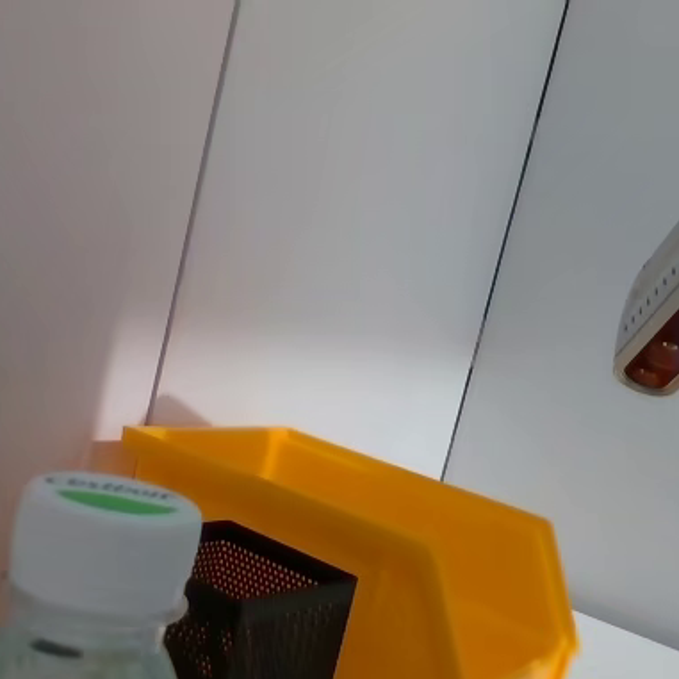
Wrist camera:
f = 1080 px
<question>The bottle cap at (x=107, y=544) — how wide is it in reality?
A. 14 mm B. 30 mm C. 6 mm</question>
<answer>B.</answer>
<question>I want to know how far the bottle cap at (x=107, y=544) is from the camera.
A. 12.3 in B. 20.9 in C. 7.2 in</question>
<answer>C.</answer>
